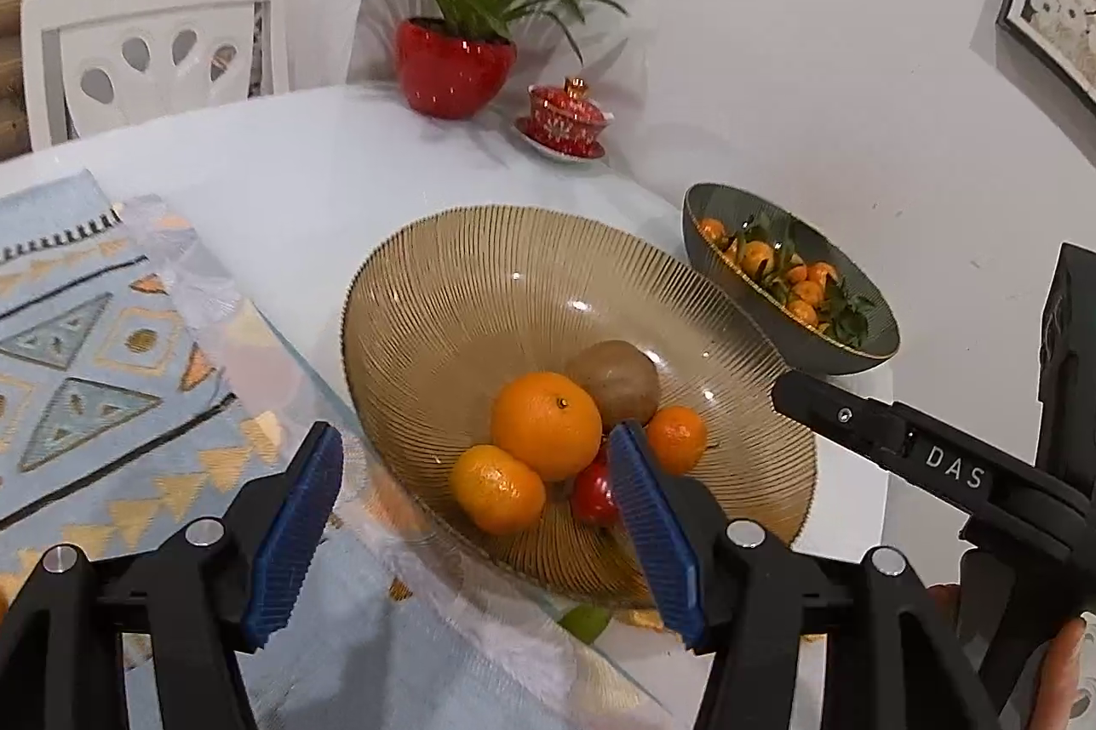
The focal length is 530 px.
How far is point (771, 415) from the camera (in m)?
0.283
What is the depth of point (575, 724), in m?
0.161
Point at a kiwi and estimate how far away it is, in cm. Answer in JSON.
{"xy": [621, 379], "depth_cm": 28.6}
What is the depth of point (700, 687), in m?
0.192
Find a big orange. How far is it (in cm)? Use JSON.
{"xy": [545, 417], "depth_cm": 24.4}
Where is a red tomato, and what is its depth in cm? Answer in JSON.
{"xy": [592, 498], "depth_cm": 24.3}
